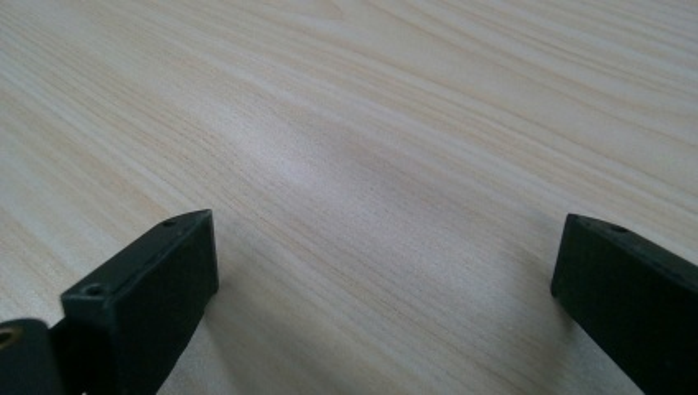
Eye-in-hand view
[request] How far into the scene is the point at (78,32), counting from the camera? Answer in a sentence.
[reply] Seen from the camera, the point at (78,32) lies at a depth of 14.5 centimeters.
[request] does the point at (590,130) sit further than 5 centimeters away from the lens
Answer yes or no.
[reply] Yes.
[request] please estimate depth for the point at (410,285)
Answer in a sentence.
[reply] The point at (410,285) appears at a camera distance of 9.8 centimeters.
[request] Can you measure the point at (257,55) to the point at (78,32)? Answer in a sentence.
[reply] Between the point at (257,55) and the point at (78,32), the distance is 7.6 centimeters.
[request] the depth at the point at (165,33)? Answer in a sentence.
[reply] Along the camera's viewing axis, the point at (165,33) is 14.4 centimeters out.
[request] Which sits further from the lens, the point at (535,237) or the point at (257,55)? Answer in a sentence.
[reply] In terms of distance to the camera, between the point at (257,55) and the point at (535,237) the larger belongs to the point at (257,55).
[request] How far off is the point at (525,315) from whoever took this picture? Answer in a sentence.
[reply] Seen from the camera, the point at (525,315) lies at a depth of 9.4 centimeters.
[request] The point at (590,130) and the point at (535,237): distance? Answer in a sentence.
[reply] The point at (535,237) lies at a distance from the point at (590,130) of about 4.8 centimeters.
